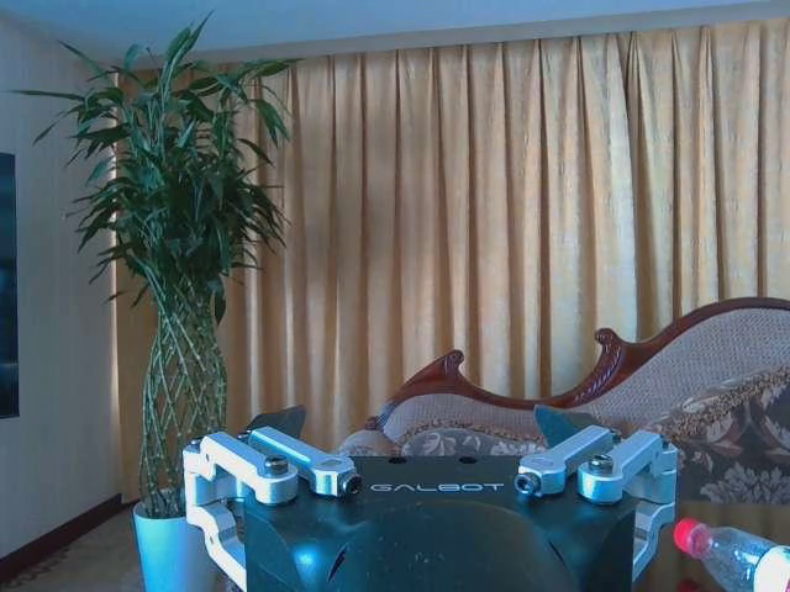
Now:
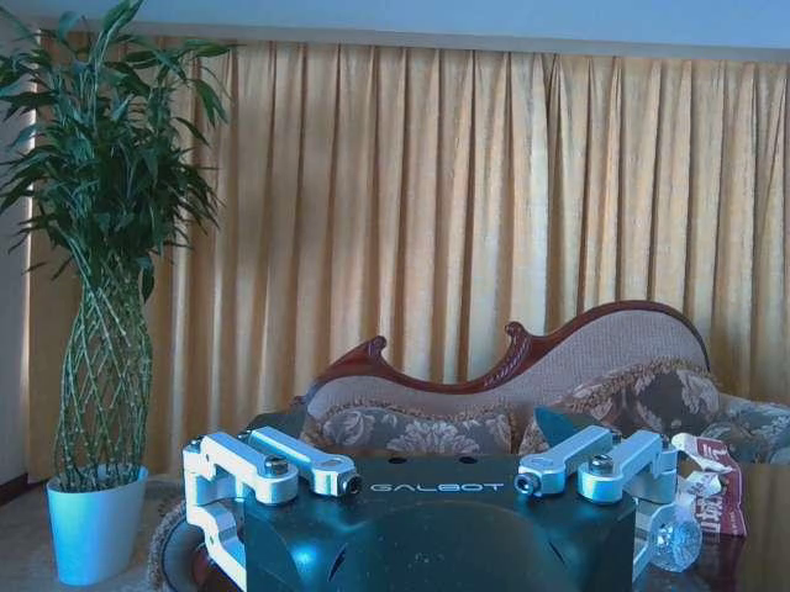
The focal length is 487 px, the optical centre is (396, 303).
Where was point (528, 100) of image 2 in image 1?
[604, 86]
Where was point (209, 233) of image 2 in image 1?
[277, 252]
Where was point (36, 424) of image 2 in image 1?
[126, 447]
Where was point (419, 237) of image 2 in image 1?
[491, 242]
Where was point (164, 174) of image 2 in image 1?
[230, 196]
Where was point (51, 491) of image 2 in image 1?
[137, 516]
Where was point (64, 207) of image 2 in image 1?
[139, 236]
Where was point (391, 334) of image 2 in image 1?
[467, 348]
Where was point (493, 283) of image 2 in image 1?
[575, 286]
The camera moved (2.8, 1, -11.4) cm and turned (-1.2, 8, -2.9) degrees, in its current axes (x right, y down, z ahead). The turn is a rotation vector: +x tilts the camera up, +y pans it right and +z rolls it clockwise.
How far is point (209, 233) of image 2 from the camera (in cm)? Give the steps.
In image 1: (277, 252)
Lens distortion: small
With the camera's turn undone = (277, 252) rotated by (1.2, -8, 2.9) degrees = (205, 231)
Disparity in x = 205 - 209 = -4 px, too small to triangulate
Estimated depth ~ 248.9 cm
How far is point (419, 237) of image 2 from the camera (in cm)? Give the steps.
In image 1: (491, 242)
Lens distortion: small
With the camera's turn undone = (491, 242) rotated by (1.2, -8, 2.9) degrees = (425, 236)
Disparity in x = 425 - 419 = 6 px, too small to triangulate
Estimated depth ~ 250.4 cm
